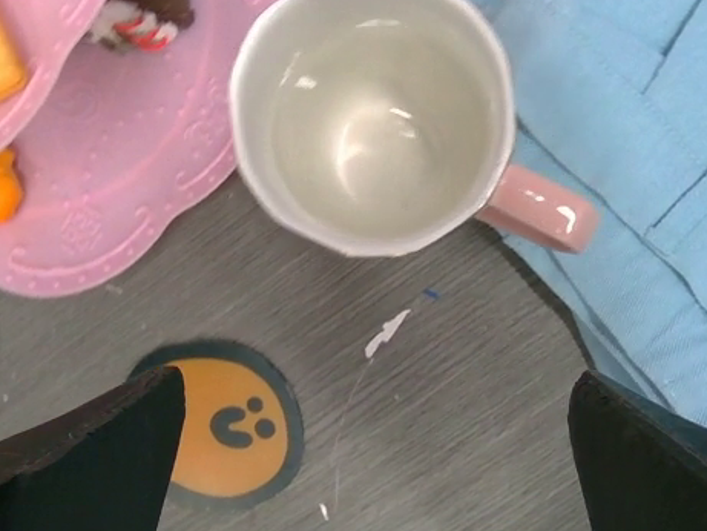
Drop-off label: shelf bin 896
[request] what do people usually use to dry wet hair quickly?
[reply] A hair dryer
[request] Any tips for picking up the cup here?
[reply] Grip it gently by the handle or rim and keep it level in case there's liquid inside.
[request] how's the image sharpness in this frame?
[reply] A bit soft and low-res
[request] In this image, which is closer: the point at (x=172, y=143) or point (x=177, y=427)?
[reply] point (x=177, y=427)
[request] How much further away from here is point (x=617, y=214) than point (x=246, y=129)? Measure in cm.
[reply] about 6.1 centimetres
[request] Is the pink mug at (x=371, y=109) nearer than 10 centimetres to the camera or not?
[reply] no
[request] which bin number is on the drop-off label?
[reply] Bin 896
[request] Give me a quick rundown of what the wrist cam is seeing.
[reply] Looking down at a grey wood-grain surface with a light-coloured cup, pink embossed plates at the upper left and blue fabric on the right. A round orange and dark grey piece with a face-like mark sits lower down, and two dark gripper fingers show at the bottom corners.
